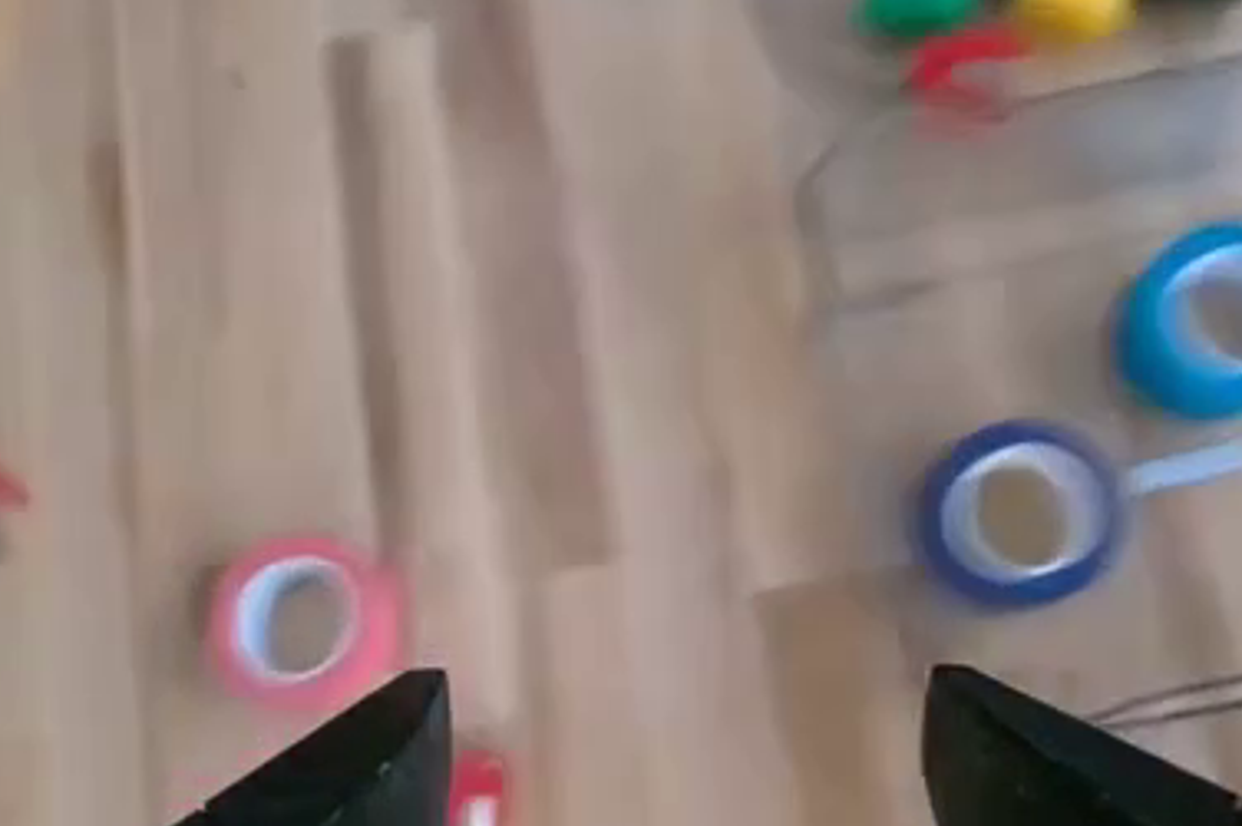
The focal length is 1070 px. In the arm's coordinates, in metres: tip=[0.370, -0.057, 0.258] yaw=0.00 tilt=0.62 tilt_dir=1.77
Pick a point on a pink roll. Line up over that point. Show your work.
Pink roll: pixel (295, 619)
Going straight down, the gripper lands at: (739, 765)
Error right in the image ≈ -0.161 m
Error up in the image ≈ 0.052 m
Image right, in the arm's axes = (cos(yaw), sin(yaw)) = (cos(0.00), sin(0.00)) = (1.000, 0.000)
Image up, in the arm's axes = (-sin(yaw), cos(yaw)) = (0.000, 1.000)
Move = error right · image right + error up · image up = -0.161 · (1.000, 0.000) + 0.052 · (0.000, 1.000) = (-0.161, 0.052) m
Goal = tip + move = (0.370, -0.057) + (-0.161, 0.052) = (0.209, -0.005) m
Distance to move = √((-0.161)² + 0.052²) = 0.169 m
Already lined up (within 0.02 m)? 0.169 ≥ 0.02, so no
